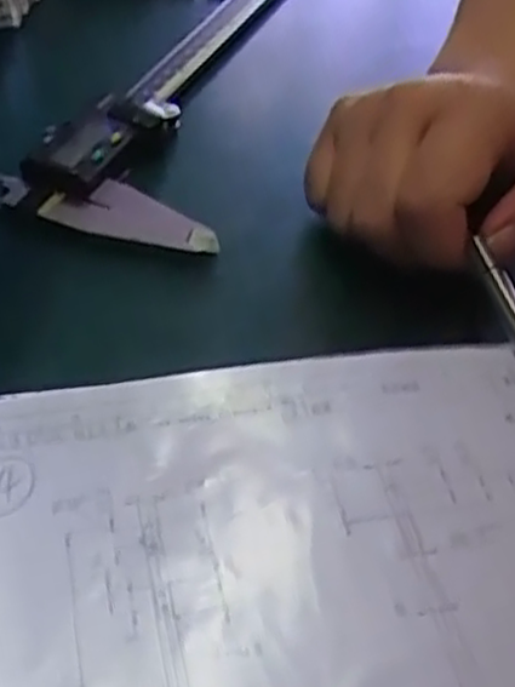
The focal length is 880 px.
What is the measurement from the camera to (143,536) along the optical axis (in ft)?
0.676

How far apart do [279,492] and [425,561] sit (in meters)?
0.039

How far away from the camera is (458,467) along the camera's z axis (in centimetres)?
22.7

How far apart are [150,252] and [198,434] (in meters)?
0.100

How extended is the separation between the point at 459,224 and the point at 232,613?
5.83 inches

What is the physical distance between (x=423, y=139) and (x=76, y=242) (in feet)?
0.401

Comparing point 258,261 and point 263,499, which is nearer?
point 263,499

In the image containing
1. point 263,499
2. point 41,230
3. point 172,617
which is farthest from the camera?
point 41,230

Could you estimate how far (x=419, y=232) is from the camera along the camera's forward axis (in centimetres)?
28.2

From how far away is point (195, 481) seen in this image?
21.8 cm

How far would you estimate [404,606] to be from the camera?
0.199 meters

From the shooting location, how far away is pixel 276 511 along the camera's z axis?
8.40 inches

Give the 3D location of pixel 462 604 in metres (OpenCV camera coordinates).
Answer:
(0.047, 0.059, 0.200)

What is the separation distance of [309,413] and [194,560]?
54mm

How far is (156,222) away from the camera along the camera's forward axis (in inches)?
12.29

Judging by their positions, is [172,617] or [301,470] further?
[301,470]

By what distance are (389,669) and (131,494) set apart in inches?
2.85

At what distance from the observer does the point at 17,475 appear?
0.700 feet

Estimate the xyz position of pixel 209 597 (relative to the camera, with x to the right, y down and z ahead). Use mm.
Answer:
(-11, 58, 197)

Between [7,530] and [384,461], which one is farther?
[384,461]

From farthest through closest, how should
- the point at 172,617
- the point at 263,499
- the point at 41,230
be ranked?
1. the point at 41,230
2. the point at 263,499
3. the point at 172,617

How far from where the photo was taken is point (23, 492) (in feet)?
0.691

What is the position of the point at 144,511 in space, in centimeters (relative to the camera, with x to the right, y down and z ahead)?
(-2.7, 4.1, 21.0)
